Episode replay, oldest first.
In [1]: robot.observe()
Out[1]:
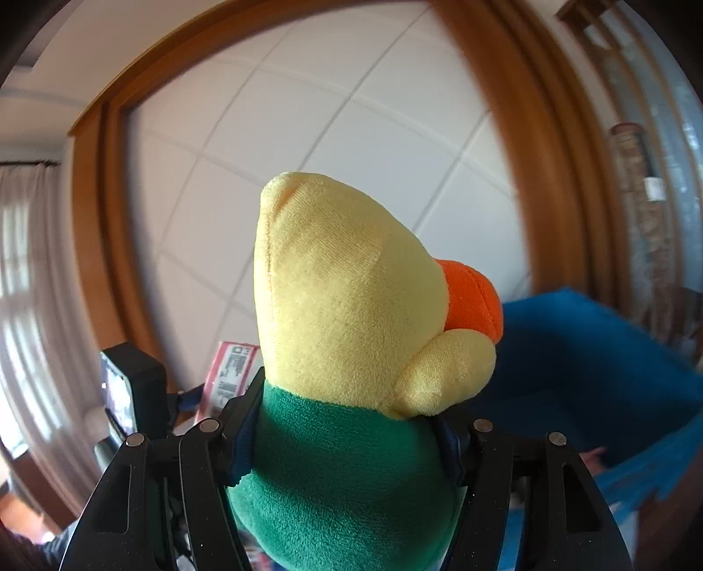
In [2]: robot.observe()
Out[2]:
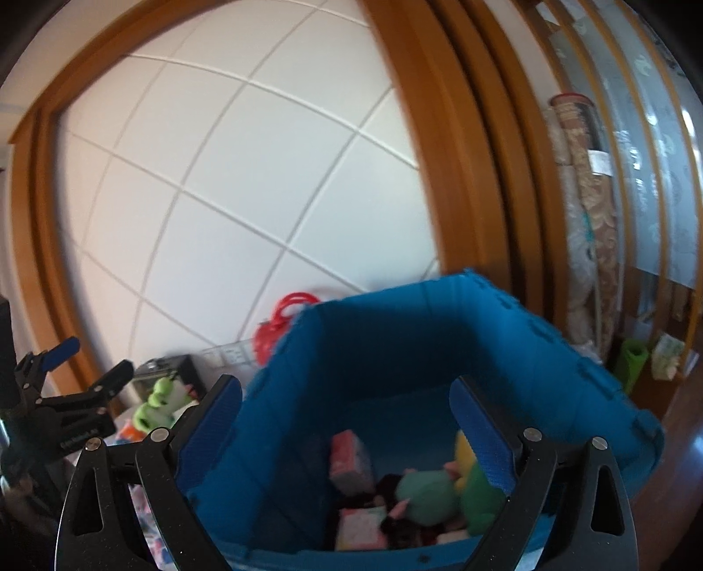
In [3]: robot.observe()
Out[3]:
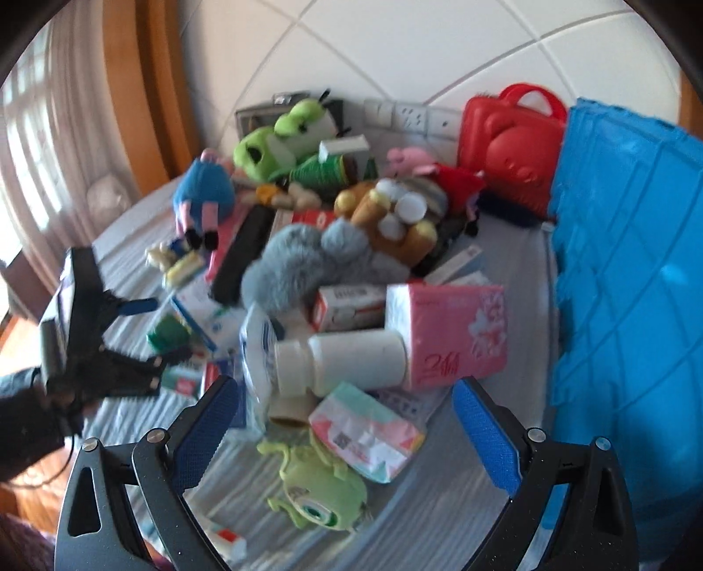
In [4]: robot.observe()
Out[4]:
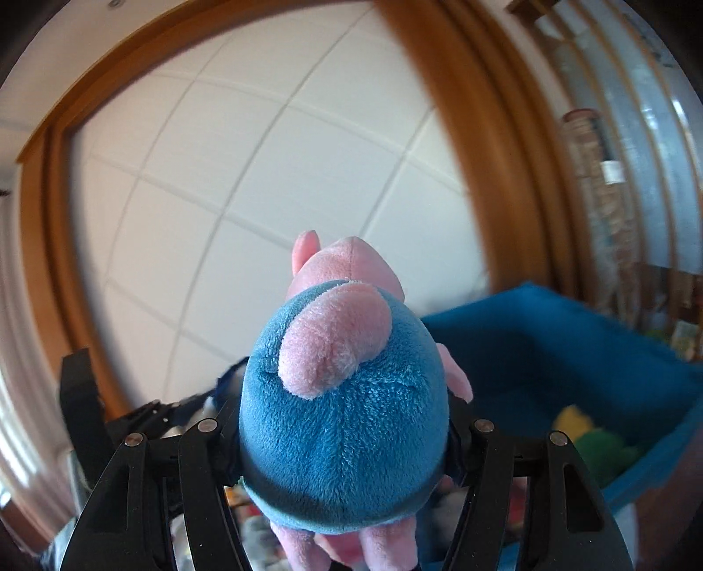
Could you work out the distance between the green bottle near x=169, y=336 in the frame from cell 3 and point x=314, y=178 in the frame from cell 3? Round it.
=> Measured in 3D, the distance from the green bottle near x=169, y=336 in the frame from cell 3 to point x=314, y=178 in the frame from cell 3 is 29 cm.
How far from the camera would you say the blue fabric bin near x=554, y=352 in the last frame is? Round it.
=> The blue fabric bin near x=554, y=352 in the last frame is at a depth of 45 cm.
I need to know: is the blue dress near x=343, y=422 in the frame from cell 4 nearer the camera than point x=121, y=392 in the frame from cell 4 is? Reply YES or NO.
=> YES
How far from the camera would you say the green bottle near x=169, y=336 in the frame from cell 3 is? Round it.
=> The green bottle near x=169, y=336 in the frame from cell 3 sits 26 cm from the camera.
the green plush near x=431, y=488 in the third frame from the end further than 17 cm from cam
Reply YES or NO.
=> YES
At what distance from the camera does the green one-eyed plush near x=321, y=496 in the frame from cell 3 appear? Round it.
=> The green one-eyed plush near x=321, y=496 in the frame from cell 3 lies at roughly 15 cm from the camera.
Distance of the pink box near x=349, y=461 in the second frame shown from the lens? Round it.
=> The range from the camera to the pink box near x=349, y=461 in the second frame shown is 40 cm.
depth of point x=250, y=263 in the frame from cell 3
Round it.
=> Point x=250, y=263 in the frame from cell 3 sits 30 cm from the camera.
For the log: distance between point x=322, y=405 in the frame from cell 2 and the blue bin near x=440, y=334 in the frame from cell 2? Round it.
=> As the crow flies, point x=322, y=405 in the frame from cell 2 to the blue bin near x=440, y=334 in the frame from cell 2 is 32 cm.
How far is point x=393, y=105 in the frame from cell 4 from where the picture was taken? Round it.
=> The scene depth at point x=393, y=105 in the frame from cell 4 is 71 cm.
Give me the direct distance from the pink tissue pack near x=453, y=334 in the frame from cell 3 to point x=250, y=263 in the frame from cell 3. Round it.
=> The straight-line distance between the pink tissue pack near x=453, y=334 in the frame from cell 3 and point x=250, y=263 in the frame from cell 3 is 23 cm.
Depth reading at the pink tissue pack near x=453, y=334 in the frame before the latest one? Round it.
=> The camera sees the pink tissue pack near x=453, y=334 in the frame before the latest one at a depth of 22 cm.
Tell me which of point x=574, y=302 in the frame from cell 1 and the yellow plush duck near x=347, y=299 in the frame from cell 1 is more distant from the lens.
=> Given point x=574, y=302 in the frame from cell 1 and the yellow plush duck near x=347, y=299 in the frame from cell 1, the farther one from the lens is point x=574, y=302 in the frame from cell 1.
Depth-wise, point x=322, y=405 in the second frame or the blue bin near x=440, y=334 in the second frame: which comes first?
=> Comparing how far point x=322, y=405 in the second frame and the blue bin near x=440, y=334 in the second frame are from the camera, the nearer is point x=322, y=405 in the second frame.
